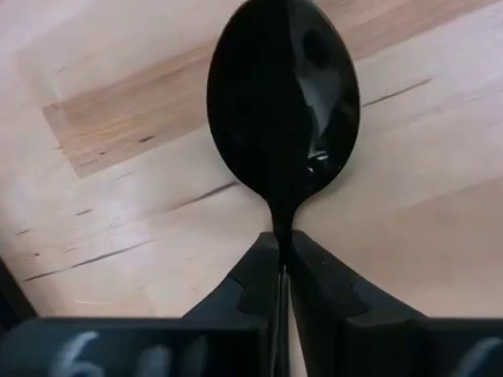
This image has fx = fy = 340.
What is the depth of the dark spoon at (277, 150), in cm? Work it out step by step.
Real span: about 3.4 cm
Opposite edges: (230, 169), (358, 120)
Apparent span = sqrt((358 - 230)^2 + (169 - 120)^2) = 137 px
Depth = focal length * real span / apparent span = 340 * 3.4 / 137 = 8.4 cm
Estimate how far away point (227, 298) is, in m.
0.064
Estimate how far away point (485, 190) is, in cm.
8.4
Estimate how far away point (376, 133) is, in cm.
8.4
